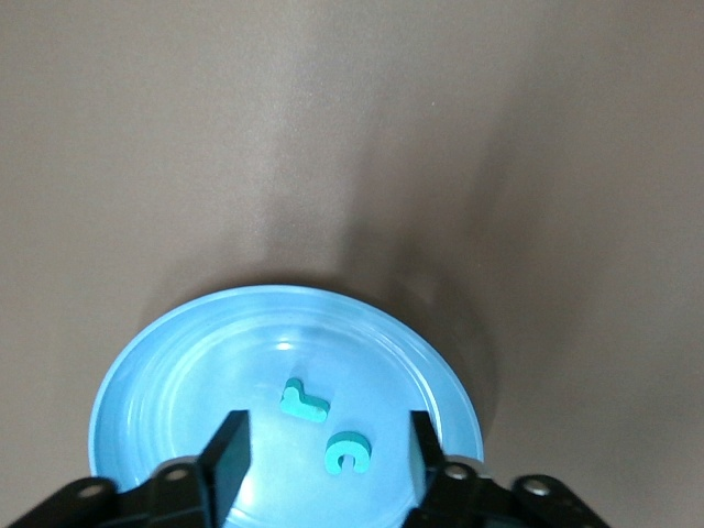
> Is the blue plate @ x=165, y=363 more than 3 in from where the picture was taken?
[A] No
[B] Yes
B
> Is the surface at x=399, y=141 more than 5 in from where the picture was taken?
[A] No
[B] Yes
B
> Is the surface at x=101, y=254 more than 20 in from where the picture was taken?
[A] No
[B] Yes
A
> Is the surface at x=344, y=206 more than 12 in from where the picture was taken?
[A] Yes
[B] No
B
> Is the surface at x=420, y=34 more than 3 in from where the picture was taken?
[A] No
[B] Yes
B
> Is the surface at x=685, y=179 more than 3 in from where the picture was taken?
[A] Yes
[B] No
A
